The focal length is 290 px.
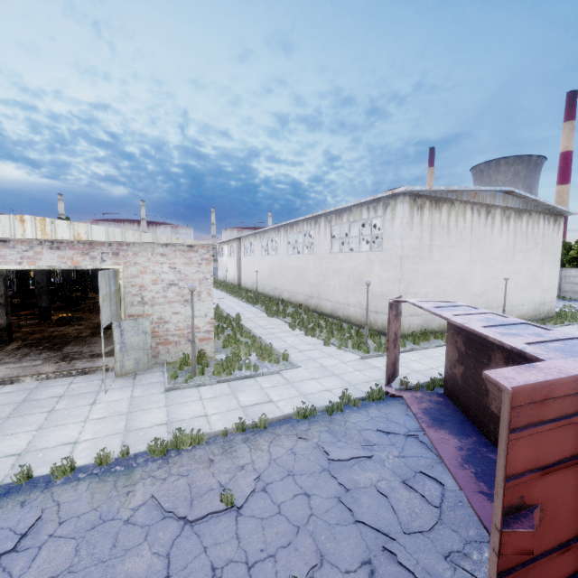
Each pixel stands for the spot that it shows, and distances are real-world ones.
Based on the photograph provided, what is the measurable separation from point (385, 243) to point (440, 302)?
27.7ft

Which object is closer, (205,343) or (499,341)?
(499,341)

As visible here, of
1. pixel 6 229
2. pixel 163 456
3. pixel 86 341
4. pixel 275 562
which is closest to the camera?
pixel 275 562

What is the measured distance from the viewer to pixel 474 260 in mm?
18109

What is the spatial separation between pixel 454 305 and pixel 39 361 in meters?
15.6

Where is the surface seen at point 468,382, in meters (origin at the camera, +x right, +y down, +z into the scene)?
(4.84, 2.52, 7.80)

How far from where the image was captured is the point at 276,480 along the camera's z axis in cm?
572

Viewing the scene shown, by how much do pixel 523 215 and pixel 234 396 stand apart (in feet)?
73.4

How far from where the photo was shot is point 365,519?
189 inches

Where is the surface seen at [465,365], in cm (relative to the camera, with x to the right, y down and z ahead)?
(486, 210, 796)

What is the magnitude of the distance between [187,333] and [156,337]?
3.97 feet

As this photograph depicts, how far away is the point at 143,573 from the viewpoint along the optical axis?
4.00 meters

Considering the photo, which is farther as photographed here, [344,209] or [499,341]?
[344,209]

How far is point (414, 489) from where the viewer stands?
5.46m

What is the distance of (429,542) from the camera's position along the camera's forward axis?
175 inches

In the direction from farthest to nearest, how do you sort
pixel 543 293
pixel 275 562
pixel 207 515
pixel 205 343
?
pixel 543 293, pixel 205 343, pixel 207 515, pixel 275 562

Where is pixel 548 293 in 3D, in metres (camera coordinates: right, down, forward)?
(19.82, 0.38, 22.06)

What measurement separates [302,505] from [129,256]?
1031 centimetres

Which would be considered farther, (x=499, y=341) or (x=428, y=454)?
(x=428, y=454)

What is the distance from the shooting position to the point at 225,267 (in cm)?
5550

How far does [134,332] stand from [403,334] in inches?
524

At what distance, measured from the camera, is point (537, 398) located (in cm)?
287

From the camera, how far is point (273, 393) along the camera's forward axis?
9.47 m
